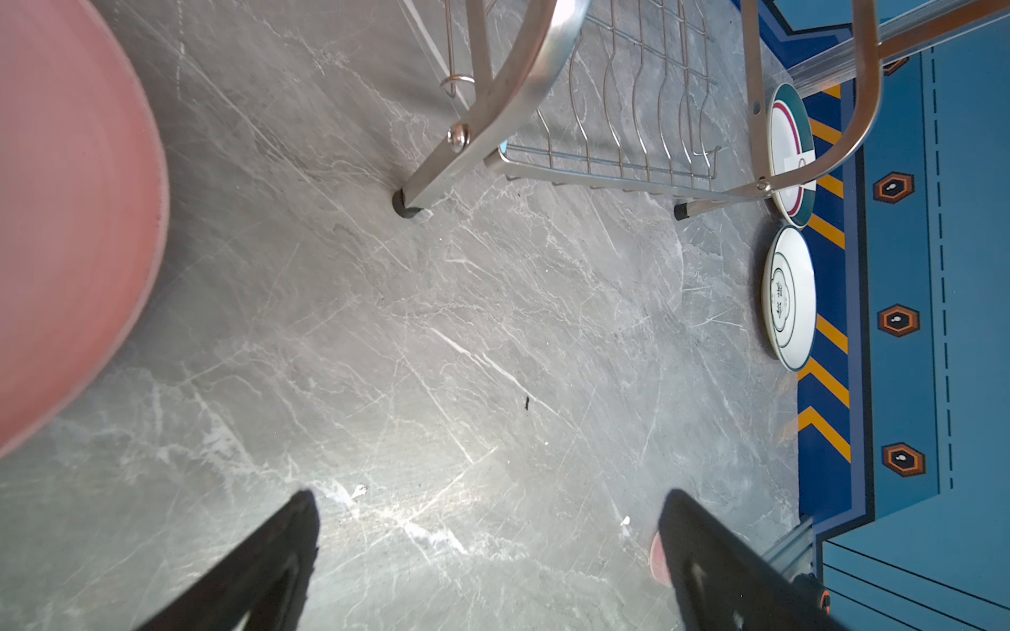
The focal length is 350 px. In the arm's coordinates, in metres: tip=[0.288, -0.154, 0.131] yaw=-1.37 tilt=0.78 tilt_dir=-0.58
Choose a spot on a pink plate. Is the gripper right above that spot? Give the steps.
Pink plate: pixel (82, 154)
Where the gripper would land: (362, 421)
Error right in the image ~ -0.107 m
Error up in the image ~ 0.111 m
Image right, in the arm's axes = (cos(yaw), sin(yaw)) = (cos(-1.37), sin(-1.37)) = (0.199, -0.980)
Image up, in the arm's axes = (-sin(yaw), cos(yaw)) = (0.980, 0.199)
Move = error right * image right + error up * image up = -0.107 * (0.199, -0.980) + 0.111 * (0.980, 0.199) = (0.087, 0.127) m
Target = tip + move = (0.288, -0.154) + (0.087, 0.127) = (0.375, -0.027) m
Distance to move = sqrt(0.087**2 + 0.127**2) = 0.154 m
Lined up (within 0.02 m)? 0.154 >= 0.02, so no
